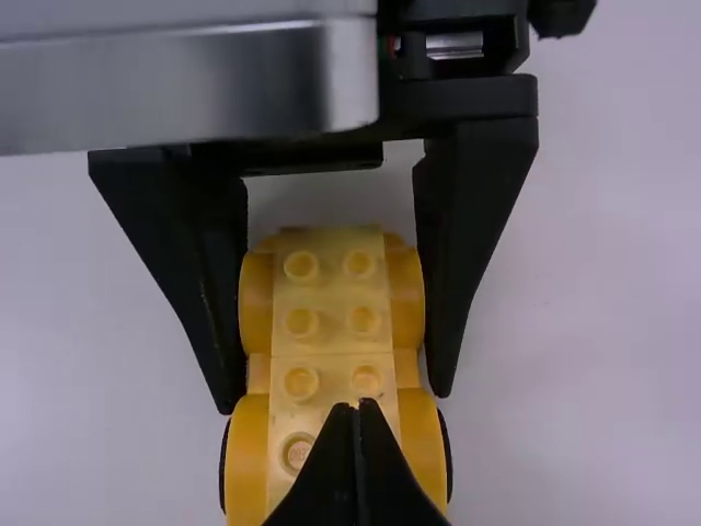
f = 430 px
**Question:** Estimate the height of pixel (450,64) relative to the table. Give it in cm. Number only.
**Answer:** 8.0

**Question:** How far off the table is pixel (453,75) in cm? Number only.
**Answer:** 8.0

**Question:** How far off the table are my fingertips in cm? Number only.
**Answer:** 4.2

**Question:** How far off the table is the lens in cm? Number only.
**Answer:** 14.3

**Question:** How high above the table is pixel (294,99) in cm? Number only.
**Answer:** 10.3

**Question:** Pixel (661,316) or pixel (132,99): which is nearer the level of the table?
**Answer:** pixel (661,316)

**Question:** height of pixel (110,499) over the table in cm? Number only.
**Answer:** 0.0

